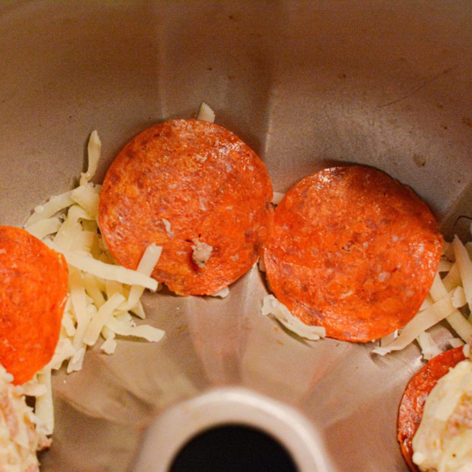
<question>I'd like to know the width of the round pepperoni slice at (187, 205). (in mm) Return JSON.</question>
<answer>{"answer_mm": 45}</answer>
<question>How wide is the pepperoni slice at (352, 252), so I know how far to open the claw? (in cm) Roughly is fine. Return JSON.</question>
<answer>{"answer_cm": 5}</answer>
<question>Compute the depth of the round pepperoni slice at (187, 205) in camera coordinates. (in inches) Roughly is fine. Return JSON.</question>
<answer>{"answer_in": 9}</answer>
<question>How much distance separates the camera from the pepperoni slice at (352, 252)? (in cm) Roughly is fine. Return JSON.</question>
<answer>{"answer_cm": 23}</answer>
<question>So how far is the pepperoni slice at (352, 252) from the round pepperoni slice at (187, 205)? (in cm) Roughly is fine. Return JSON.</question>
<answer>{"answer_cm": 4}</answer>
